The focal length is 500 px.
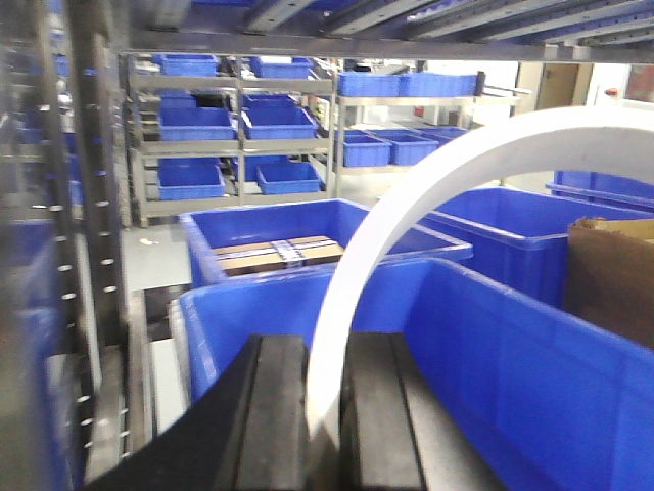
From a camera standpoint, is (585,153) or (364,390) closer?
(364,390)

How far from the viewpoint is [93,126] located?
0.758 metres

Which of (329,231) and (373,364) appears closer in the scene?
(373,364)

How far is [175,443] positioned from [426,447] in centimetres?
3.7

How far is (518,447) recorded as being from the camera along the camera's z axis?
50.8 centimetres

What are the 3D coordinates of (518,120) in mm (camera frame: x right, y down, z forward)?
(52, -26, 129)

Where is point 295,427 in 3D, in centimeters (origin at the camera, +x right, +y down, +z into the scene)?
(-0.3, 3.2, 8.1)

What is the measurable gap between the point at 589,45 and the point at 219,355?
0.926 meters

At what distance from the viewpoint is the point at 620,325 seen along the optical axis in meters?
0.667

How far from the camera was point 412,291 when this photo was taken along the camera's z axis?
2.124 ft

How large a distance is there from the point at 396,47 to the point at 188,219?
0.495 meters

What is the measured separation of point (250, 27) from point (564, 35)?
57.0 cm

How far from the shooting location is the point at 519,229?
43.96 inches

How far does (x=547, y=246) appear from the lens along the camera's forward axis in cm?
70.1

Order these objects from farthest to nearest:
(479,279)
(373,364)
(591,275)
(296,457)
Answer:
(591,275), (479,279), (373,364), (296,457)

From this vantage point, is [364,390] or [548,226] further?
[548,226]

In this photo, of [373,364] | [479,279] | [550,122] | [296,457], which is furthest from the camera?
[479,279]

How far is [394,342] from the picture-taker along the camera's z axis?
0.105 meters

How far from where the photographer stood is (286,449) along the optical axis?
7.5cm

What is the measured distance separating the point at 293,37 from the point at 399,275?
1.588ft

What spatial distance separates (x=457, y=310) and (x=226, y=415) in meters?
0.546

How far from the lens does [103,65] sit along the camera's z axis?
2.459ft

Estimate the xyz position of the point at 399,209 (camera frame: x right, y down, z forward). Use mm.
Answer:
(20, -3, 117)
